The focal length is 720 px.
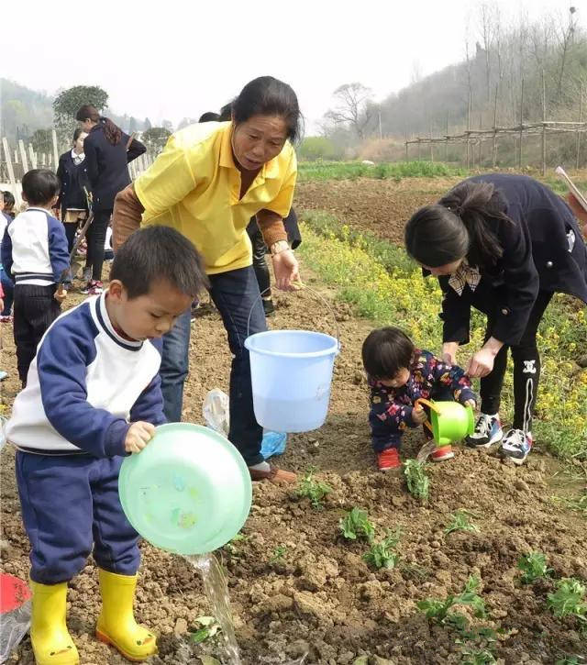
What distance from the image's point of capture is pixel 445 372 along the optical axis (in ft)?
11.0

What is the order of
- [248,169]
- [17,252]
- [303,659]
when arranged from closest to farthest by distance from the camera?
[303,659] → [248,169] → [17,252]

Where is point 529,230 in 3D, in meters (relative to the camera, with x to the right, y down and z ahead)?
(1.01, -0.44, 3.09)

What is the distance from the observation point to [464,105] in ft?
185

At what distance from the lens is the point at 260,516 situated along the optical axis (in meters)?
2.90

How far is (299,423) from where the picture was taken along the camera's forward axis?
2988mm

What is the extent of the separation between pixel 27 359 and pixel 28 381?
103 inches

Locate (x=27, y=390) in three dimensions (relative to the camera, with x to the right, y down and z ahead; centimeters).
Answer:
(-70, 15, 189)

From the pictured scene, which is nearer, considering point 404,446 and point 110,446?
point 110,446

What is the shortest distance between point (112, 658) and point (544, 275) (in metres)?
2.29

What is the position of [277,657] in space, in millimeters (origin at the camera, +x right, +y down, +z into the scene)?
(-48, 964, 2133)

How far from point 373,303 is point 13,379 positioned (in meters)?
2.82

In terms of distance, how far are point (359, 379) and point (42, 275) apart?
6.61 ft

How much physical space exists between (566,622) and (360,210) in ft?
42.9

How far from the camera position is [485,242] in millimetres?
2885

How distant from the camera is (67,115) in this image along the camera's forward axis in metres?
33.5

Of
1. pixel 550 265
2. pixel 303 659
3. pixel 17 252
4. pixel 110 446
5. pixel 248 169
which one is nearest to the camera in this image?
pixel 110 446

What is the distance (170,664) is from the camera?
210 centimetres

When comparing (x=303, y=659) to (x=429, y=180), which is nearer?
(x=303, y=659)

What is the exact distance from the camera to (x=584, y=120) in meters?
29.7

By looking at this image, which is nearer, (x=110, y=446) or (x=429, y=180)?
(x=110, y=446)

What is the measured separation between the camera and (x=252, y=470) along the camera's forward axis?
3.19 m

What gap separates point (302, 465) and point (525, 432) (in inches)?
42.7
